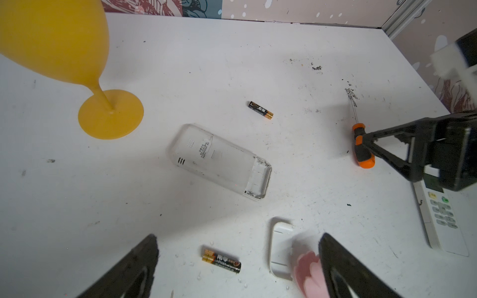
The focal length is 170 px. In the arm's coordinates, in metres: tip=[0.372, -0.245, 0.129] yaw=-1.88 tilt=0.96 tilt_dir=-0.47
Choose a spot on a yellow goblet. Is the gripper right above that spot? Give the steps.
Yellow goblet: pixel (53, 33)
Going straight down, the gripper lands at: (214, 240)
Error right in the picture: about -0.123 m
Error up in the picture: about 0.112 m
Picture right, in the arm's axes = (cos(yaw), sin(yaw)) = (cos(-1.88), sin(-1.88)) = (-0.304, -0.953)
Picture up, in the arm's axes = (-sin(yaw), cos(yaw)) = (0.953, -0.304)
Move = error right * picture right + error up * picture up = -0.123 * (-0.304, -0.953) + 0.112 * (0.953, -0.304) = (0.144, 0.083) m
Target = tip + move = (0.372, -0.245) + (0.144, 0.083) = (0.516, -0.162) m
Length of the move = sqrt(0.144^2 + 0.083^2) = 0.166 m
Lined up (within 0.02 m)? 0.166 >= 0.02, so no
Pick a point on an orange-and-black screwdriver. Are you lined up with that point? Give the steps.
Orange-and-black screwdriver: pixel (365, 157)
Going straight down, the gripper lands at: (214, 240)
Error right in the picture: about 0.232 m
Error up in the picture: about 0.106 m
Picture right, in the arm's axes = (cos(yaw), sin(yaw)) = (cos(-1.88), sin(-1.88)) = (-0.304, -0.953)
Picture up, in the arm's axes = (-sin(yaw), cos(yaw)) = (0.953, -0.304)
Move = error right * picture right + error up * picture up = 0.232 * (-0.304, -0.953) + 0.106 * (0.953, -0.304) = (0.030, -0.253) m
Target = tip + move = (0.372, -0.245) + (0.030, -0.253) = (0.402, -0.498) m
Length of the move = sqrt(0.030^2 + (-0.253)^2) = 0.255 m
Lined up (within 0.02 m)? 0.255 >= 0.02, so no
